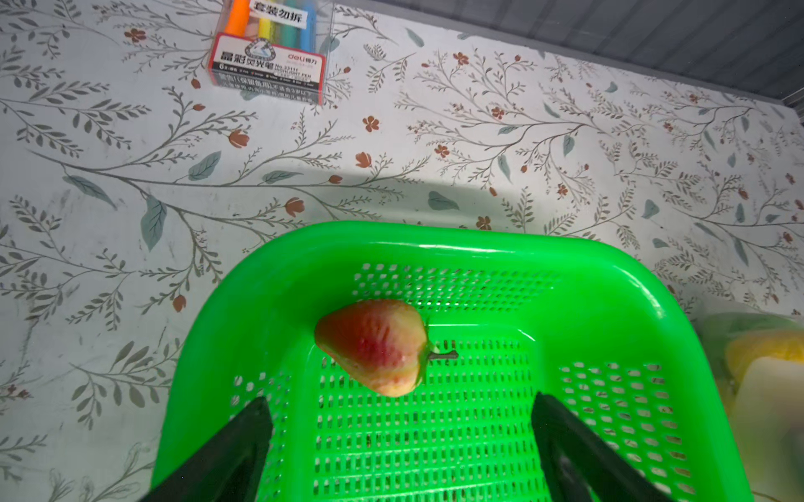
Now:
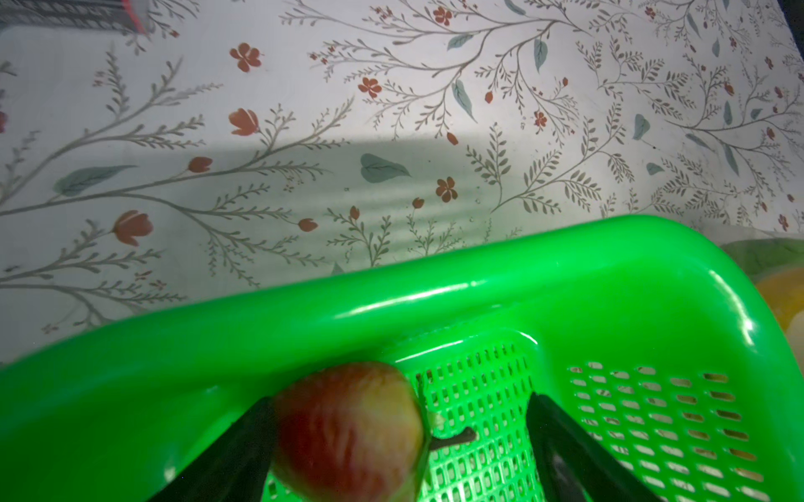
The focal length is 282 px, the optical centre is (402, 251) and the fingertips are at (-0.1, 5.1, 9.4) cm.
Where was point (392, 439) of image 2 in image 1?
[409, 337]
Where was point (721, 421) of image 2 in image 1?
[657, 400]
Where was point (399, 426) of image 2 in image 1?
[413, 332]
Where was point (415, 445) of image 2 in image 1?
[421, 345]
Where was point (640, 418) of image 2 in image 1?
[607, 405]
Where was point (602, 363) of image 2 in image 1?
[583, 362]
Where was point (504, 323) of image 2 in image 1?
[513, 322]
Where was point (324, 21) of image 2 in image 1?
[419, 108]
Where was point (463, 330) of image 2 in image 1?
[482, 317]
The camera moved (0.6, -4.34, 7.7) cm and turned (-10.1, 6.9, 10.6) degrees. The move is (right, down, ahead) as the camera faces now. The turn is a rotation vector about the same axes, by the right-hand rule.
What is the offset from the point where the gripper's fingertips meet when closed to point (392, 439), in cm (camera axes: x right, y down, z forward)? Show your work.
Match in image 1: (409, 337)
Lens distortion: small
Without the rotation = (409, 337) rotated by (10.1, -6.9, -10.6) degrees = (386, 286)
Parallax in y = 286 - 439 = -153 px
Pixels from centre = 286 - 251 = 35 px
Depth = (focal length × move down - pixels from centre × move ahead) / parallax = (282 × (-4.34) - 35 × 7.7) / (-153) = (-1223.88 - 269.5) / (-153) = -1493.38 / (-153) = 9.8 cm
Right of the camera ≈ -0.3 cm
Down from the camera ≈ 6.1 cm
From the fingertips = (right, down, depth) - fingertips = (-0.3, 6.1, 9.8) - (-0.1, 5.1, 9.4) = (-0.2, 1.0, 0.4) cm
Between the fingers? maybe
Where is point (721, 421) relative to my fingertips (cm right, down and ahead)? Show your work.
Match in image 1: (657, 400)
Lens distortion: small
Without the rotation = (657, 400) rotated by (10.1, -6.9, -10.6) degrees = (604, 293)
Parallax in y = 293 - 421 = -128 px
Pixels from centre = 293 - 251 = 42 px
Depth = (focal length × move down - pixels from centre × move ahead) / parallax = (282 × (-4.34) - 42 × 7.7) / (-128) = (-1223.88 - 323.4) / (-128) = -1547.28 / (-128) = 12.1 cm
Right of the camera ≈ 13.7 cm
Down from the camera ≈ 6.9 cm
From the fingertips = (right, down, depth) - fingertips = (13.7, 6.9, 12.1) - (-0.1, 5.1, 9.4) = (13.8, 1.8, 2.7) cm
Between the fingers? no
